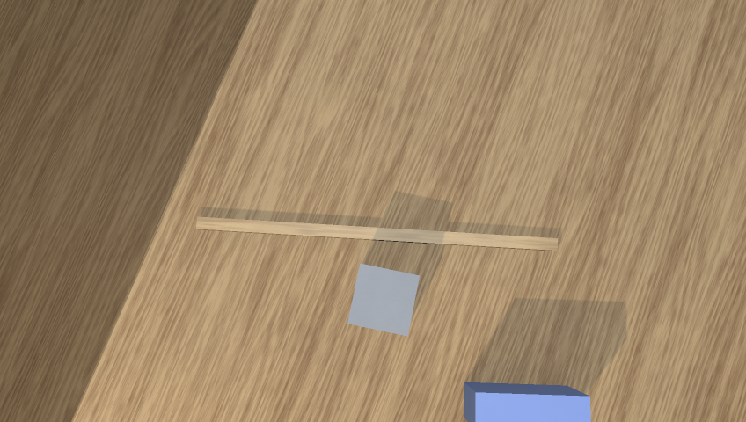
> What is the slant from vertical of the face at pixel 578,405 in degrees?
90 degrees
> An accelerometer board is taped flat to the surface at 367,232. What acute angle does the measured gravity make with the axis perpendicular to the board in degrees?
0 degrees
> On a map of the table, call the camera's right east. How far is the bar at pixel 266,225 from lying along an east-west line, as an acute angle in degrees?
3 degrees
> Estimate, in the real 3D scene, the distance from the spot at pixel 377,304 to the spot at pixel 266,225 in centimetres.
9.2 centimeters
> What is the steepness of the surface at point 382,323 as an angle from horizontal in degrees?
0 degrees
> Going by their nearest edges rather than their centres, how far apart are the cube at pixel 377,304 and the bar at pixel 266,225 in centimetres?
1.7 centimeters
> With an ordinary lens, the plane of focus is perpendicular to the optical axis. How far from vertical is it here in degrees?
82 degrees
